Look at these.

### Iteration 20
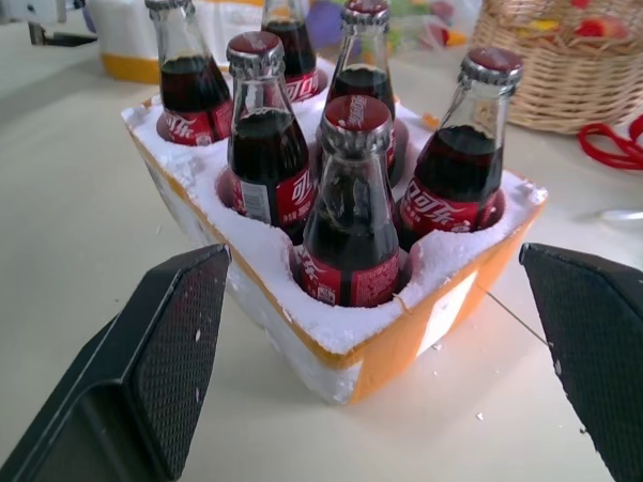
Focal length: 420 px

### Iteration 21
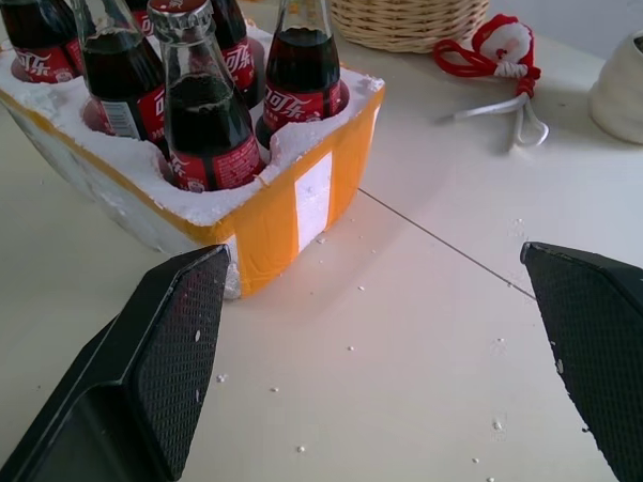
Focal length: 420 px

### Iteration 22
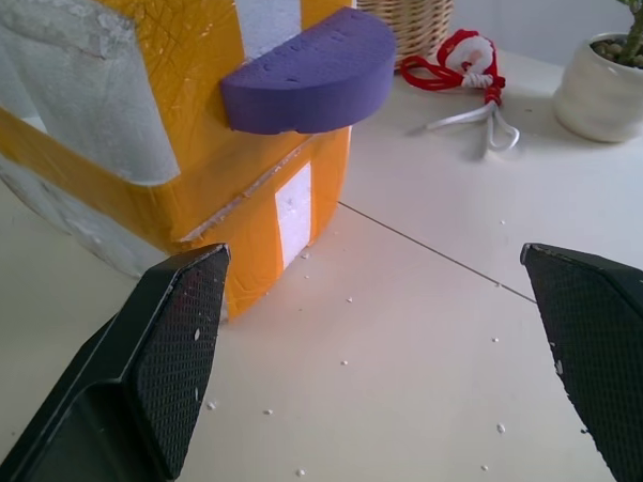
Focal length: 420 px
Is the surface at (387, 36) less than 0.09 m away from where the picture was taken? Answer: no
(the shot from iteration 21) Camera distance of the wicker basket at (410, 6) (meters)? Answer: 0.458
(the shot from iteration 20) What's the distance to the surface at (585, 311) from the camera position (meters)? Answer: 0.078
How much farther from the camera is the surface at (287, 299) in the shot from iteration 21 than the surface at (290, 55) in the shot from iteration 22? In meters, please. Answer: 0.116
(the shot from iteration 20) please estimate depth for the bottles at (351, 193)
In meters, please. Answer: 0.179
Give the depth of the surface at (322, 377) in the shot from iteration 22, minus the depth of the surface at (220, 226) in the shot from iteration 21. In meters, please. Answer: 0.042
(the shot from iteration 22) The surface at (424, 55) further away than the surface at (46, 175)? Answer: yes
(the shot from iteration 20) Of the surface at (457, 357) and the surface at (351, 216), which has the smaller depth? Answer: surface at (351, 216)
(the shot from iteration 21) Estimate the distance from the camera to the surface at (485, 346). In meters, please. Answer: 0.275
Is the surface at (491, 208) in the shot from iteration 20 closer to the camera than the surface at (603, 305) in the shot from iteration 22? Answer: no
